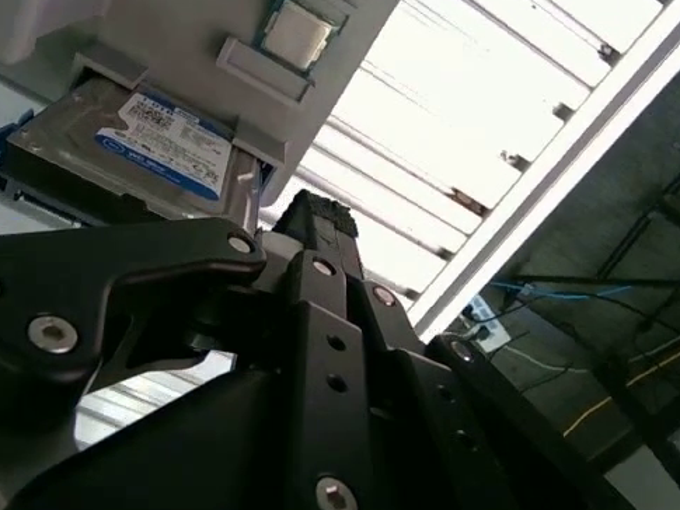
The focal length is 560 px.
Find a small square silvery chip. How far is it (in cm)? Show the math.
Position in the image: (297, 34)
Endpoints: (270, 21), (322, 50)
Size in the image = √((322 − 270)² + (50 − 21)²) = 60 px
Physical size ≈ 3.4 cm
Distance = focal length × physical size ÷ size in the image = 560 × 3.4 ÷ 60 = 31.7 cm
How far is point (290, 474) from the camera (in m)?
0.064
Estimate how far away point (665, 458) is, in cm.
114.5
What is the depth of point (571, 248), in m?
1.341
